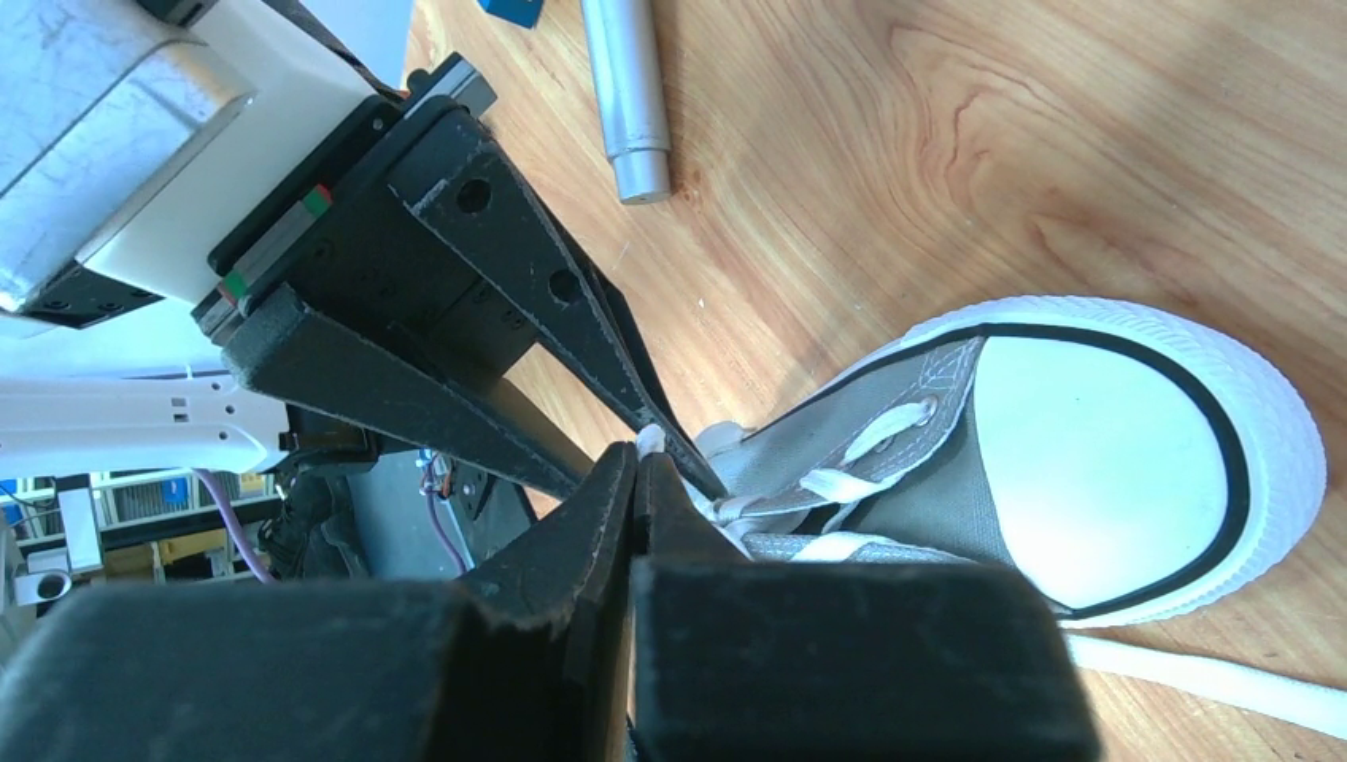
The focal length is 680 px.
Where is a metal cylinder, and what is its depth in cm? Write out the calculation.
Pixel: (647, 142)
Opposite edges: (597, 104), (662, 93)
Apparent span = sqrt((662 - 597)^2 + (104 - 93)^2) = 66 px
Actual span ≈ 3.0 cm
Depth = focal length * actual span / apparent span = 680 * 3.0 / 66 = 30.9 cm
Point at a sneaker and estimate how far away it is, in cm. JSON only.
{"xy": [1068, 440], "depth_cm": 15.7}
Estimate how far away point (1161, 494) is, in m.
0.143
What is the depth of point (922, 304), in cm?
23.2
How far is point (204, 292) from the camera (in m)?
0.142
